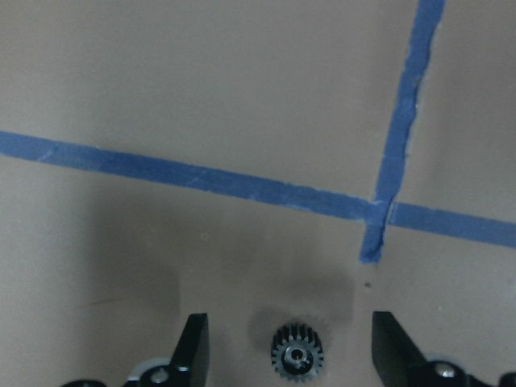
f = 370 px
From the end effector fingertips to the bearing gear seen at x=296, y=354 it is 1.2 centimetres.
